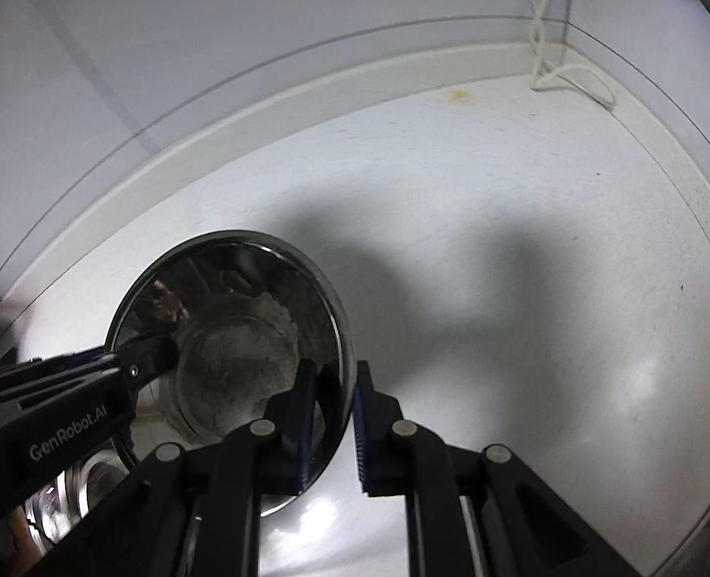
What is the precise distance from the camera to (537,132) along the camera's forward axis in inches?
9.74

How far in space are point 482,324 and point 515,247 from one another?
0.216ft

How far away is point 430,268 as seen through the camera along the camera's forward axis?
21.1 cm

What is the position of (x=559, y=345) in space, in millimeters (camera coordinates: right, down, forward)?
(140, 38, 175)

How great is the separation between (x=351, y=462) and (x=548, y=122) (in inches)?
14.38

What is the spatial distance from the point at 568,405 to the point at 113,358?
0.25 metres

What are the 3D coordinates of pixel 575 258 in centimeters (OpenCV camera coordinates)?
(17.2, -2.3, 19.6)

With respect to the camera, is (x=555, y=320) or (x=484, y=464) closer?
(x=484, y=464)

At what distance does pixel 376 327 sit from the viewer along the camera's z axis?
0.20 m

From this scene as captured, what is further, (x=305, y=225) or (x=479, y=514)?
(x=305, y=225)

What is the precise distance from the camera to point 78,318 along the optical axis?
249mm

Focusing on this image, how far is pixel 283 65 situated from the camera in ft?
0.73

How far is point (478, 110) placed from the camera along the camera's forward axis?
0.27 meters

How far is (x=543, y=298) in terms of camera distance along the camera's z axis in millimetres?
189

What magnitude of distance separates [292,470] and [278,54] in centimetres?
29.5

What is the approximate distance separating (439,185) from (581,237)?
128mm

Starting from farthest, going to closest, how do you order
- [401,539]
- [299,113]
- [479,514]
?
[299,113] > [401,539] > [479,514]

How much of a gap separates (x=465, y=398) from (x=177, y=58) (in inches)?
13.24

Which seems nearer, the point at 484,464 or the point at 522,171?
the point at 484,464

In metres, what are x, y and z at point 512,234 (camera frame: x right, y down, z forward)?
(0.120, -0.040, 0.211)

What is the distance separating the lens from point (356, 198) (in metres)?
0.24

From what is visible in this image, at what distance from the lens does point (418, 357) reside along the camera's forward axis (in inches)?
7.45

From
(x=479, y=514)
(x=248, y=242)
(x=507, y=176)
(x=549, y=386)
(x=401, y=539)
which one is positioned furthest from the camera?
(x=507, y=176)
